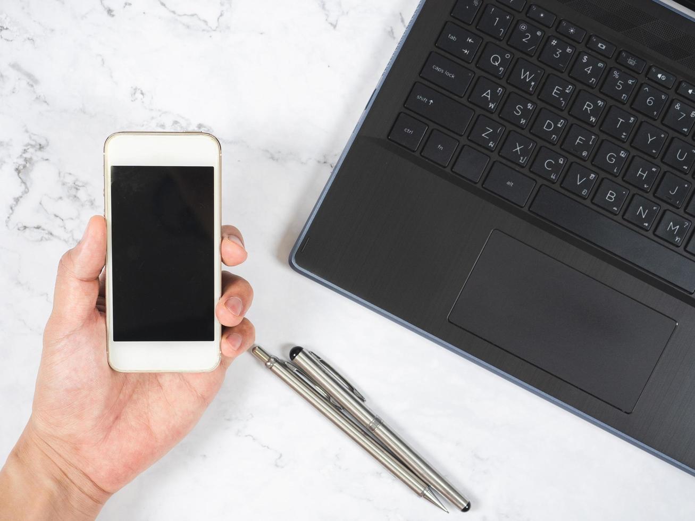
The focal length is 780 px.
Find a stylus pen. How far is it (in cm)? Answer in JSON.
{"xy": [346, 425], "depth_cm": 43.1}
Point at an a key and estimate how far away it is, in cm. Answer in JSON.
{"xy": [459, 42], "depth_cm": 40.6}
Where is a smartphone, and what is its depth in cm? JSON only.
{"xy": [162, 251], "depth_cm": 37.5}
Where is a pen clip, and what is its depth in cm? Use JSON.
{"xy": [337, 376], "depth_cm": 43.6}
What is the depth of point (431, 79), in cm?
40.6
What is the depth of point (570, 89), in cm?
40.9
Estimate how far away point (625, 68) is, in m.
0.413
